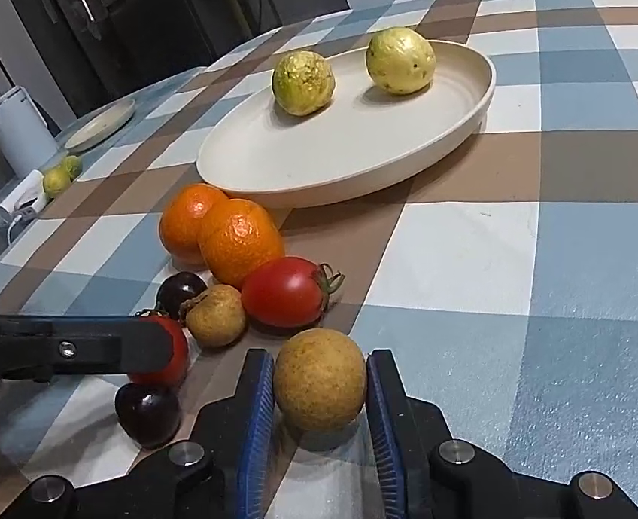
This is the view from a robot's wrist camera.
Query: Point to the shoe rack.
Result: no shoe rack visible
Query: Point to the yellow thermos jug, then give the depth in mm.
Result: no yellow thermos jug in view
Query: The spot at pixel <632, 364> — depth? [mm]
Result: 116 millimetres
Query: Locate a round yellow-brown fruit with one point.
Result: <320, 388>
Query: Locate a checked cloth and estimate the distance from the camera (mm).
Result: <633, 260>, 142 millimetres
